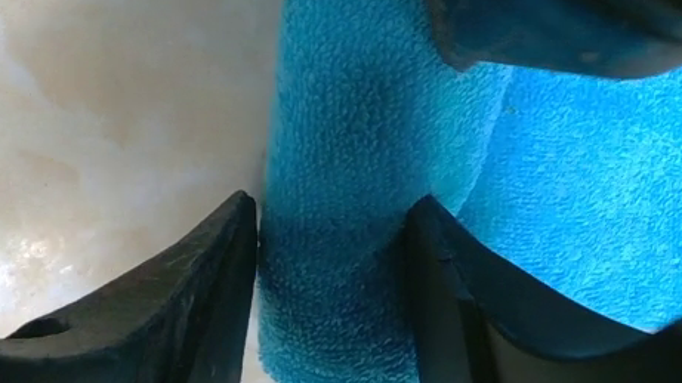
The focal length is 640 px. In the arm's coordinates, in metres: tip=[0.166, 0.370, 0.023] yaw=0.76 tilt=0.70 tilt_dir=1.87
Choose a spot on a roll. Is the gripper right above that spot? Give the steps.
Roll: pixel (343, 141)
Going straight down, the gripper lands at: (332, 203)
Gap right in the image ≈ -0.003 m
Gap up in the image ≈ 0.020 m
Image right, in the arm's axes = (cos(yaw), sin(yaw)) = (cos(0.76), sin(0.76)) = (0.725, 0.689)
Image up, in the arm's axes = (-sin(yaw), cos(yaw)) = (-0.689, 0.725)
Move = gap right · image right + gap up · image up = -0.003 · (0.725, 0.689) + 0.020 · (-0.689, 0.725) = (-0.016, 0.012) m
Goal = tip + move = (0.166, 0.370) + (-0.016, 0.012) = (0.150, 0.382) m
Length of the move = √((-0.016)² + 0.012²) = 0.02000 m
Lined up (within 0.02 m)? 0.02000 ≥ 0.02, so no
